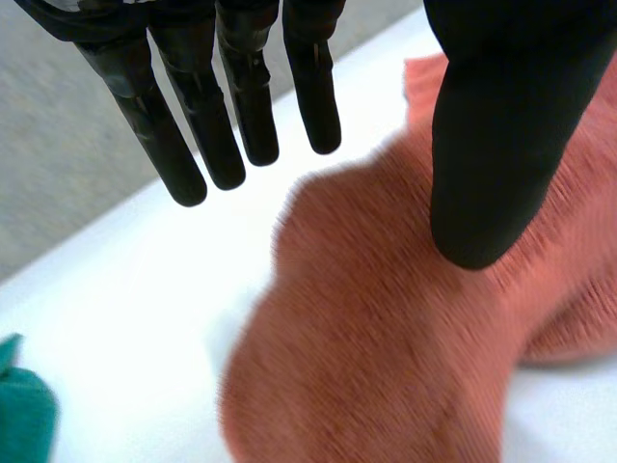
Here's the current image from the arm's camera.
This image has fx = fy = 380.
1. farther from camera: the spot at (147, 366) or the spot at (40, 362)?
spot at (40, 362)
2. Figure out the depth difference between the spot at (33, 357) and the closer spot at (148, 446)
Report lengths in metres.
0.137
3. What's the depth to the spot at (22, 267)? Report lengths in metres.
0.600
4. What's the camera's distance to the spot at (227, 347)? Report lengths in metres.
0.240
5. What's the distance to the spot at (171, 282) from the camera position? Report lengths in metres.
0.338
